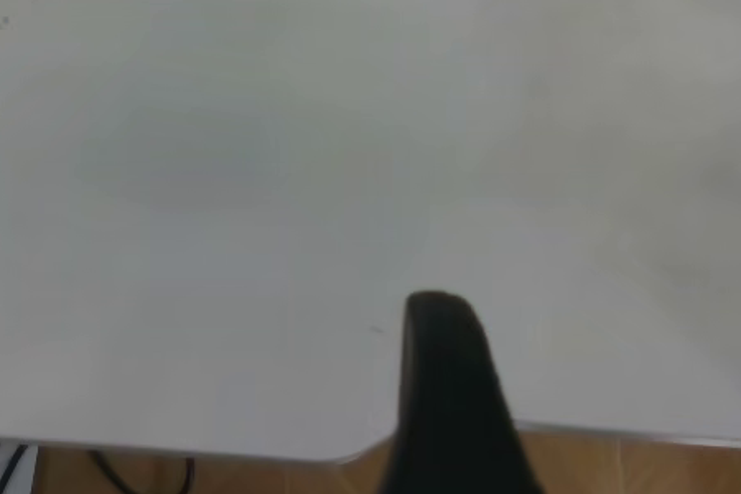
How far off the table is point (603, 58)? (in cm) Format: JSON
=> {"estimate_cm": 0.0}
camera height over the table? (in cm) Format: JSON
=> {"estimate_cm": 47.1}
